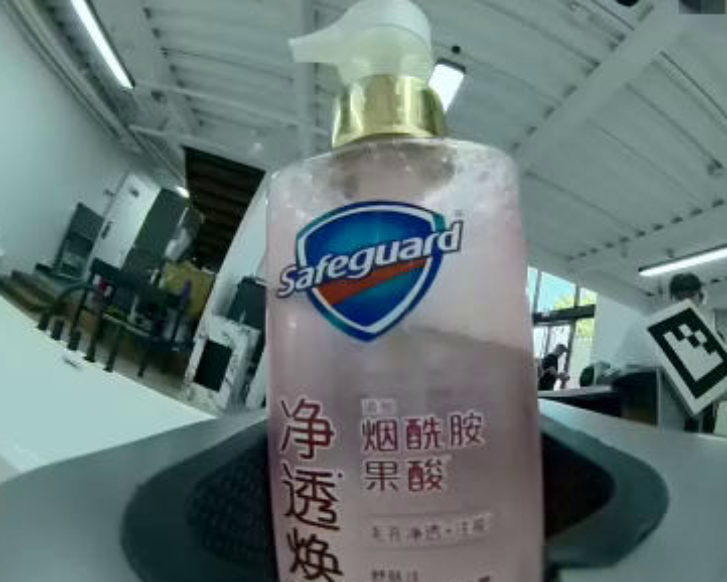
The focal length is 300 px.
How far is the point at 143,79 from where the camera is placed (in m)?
2.43

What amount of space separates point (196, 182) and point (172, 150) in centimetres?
61.2

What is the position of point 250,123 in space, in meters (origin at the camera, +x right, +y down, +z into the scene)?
(-1.330, -1.861, 3.101)

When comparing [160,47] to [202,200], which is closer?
[160,47]

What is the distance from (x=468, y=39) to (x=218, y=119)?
3.04 meters

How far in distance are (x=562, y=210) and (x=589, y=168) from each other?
2.547 feet

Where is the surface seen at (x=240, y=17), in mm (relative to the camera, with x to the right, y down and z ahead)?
(-992, -1989, 1694)

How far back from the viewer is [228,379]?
2.74 meters

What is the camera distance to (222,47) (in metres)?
2.04

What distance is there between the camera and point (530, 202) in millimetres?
2798

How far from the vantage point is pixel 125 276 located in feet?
8.59

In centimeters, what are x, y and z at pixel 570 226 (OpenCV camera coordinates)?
(235.1, -69.7, 293.0)

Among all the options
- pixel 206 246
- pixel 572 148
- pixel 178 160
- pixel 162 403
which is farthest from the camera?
pixel 206 246

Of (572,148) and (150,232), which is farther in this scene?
(150,232)

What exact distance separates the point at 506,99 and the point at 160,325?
4118 millimetres

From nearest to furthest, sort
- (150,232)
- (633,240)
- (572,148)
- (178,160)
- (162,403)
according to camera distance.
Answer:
1. (162,403)
2. (572,148)
3. (633,240)
4. (150,232)
5. (178,160)

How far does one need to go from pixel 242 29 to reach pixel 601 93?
2612 millimetres

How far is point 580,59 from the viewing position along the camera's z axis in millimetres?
1194

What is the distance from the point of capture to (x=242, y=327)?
2.81 m

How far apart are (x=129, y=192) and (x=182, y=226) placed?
2.14 meters

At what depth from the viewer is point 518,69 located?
57.47 inches

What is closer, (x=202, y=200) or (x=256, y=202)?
(x=256, y=202)

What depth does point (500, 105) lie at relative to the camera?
1.80 metres
